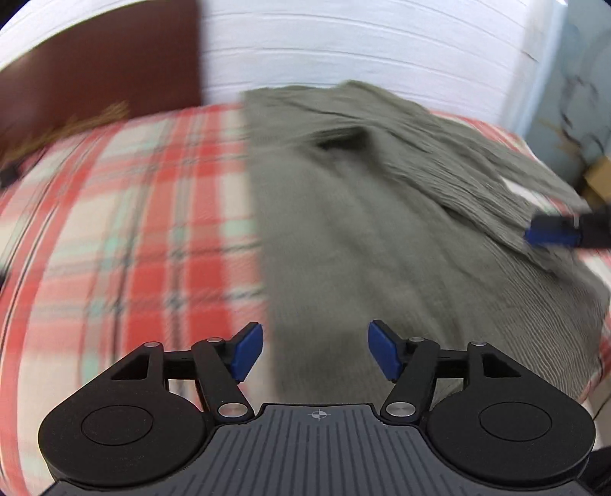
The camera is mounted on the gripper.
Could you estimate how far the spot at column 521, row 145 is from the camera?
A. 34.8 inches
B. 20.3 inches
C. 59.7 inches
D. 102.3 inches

B

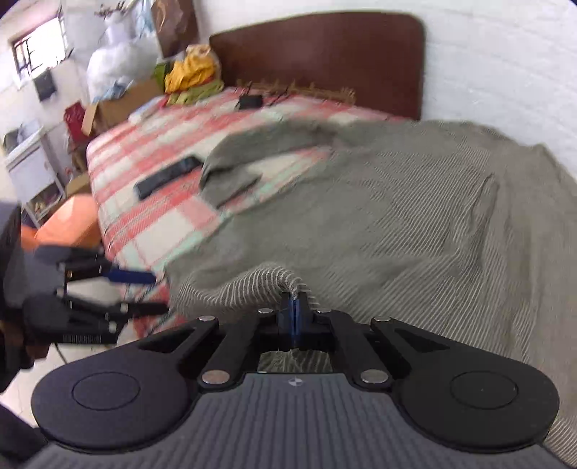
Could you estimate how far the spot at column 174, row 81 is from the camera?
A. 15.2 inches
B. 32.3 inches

B

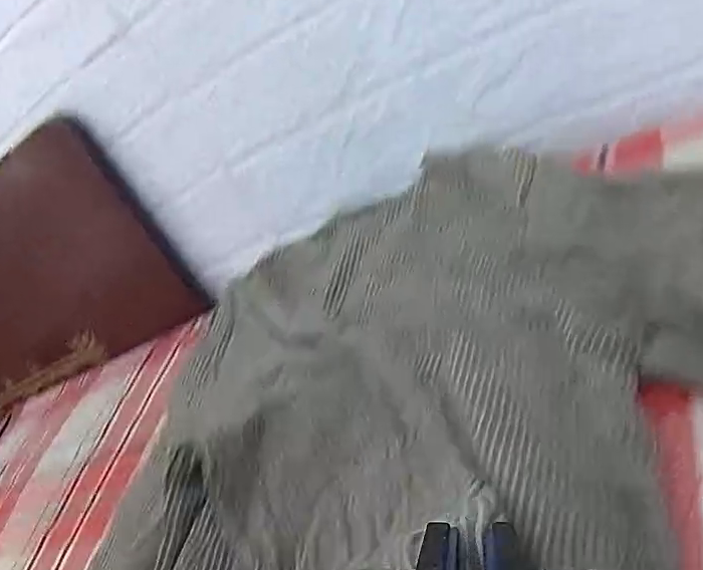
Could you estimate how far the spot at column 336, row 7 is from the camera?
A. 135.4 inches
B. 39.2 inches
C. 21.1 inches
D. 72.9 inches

C

